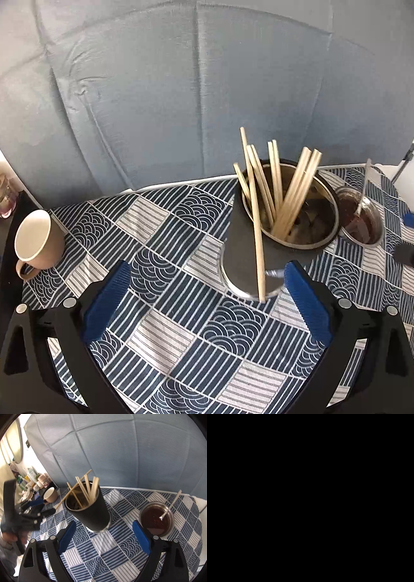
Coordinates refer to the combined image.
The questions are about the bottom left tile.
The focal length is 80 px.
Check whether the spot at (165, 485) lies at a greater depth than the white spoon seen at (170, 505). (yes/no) yes
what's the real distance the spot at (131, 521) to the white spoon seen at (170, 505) Just about 17.1 centimetres.
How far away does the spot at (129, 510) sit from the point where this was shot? Approximately 31.2 centimetres.
